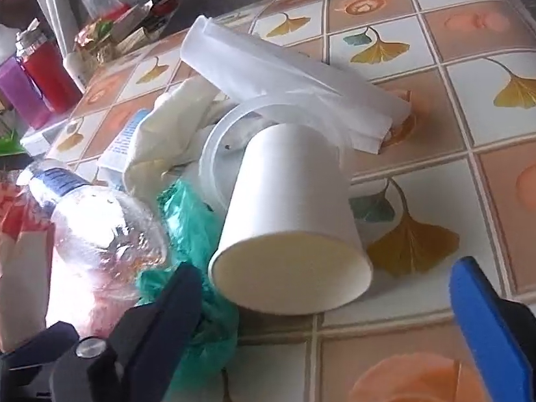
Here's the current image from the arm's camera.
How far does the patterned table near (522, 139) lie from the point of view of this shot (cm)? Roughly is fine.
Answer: 23 cm or so.
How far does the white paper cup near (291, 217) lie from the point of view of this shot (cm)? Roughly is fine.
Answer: 16 cm or so.
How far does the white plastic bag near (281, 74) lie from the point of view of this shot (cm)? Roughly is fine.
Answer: 23 cm or so.
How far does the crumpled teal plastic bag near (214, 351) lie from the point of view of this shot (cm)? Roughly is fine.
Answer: 18 cm or so.
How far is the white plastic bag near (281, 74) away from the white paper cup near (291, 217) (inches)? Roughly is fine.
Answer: It's about 4 in.
